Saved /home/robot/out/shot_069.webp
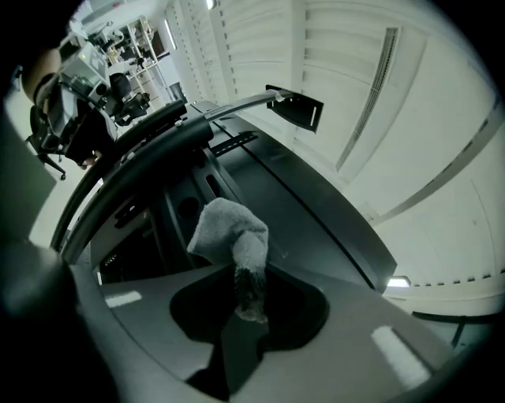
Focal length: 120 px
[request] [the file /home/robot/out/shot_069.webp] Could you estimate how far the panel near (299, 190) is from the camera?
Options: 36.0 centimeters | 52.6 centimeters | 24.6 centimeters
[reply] 24.6 centimeters
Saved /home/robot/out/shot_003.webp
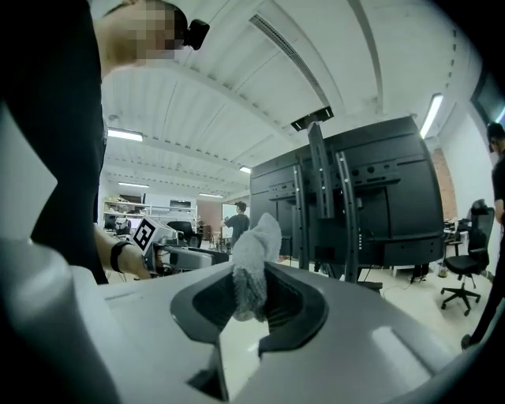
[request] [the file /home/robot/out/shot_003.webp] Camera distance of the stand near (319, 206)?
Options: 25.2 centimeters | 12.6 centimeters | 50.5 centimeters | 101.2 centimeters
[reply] 50.5 centimeters
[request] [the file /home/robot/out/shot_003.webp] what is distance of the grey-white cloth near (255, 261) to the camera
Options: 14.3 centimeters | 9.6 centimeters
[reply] 9.6 centimeters
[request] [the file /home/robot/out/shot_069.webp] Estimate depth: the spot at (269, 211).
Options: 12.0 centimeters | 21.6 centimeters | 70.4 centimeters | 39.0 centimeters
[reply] 21.6 centimeters
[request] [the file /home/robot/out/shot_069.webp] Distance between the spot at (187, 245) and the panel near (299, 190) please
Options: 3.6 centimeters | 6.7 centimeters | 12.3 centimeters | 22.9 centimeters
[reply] 22.9 centimeters
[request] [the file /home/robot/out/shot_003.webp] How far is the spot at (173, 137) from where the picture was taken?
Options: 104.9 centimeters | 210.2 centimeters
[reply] 210.2 centimeters
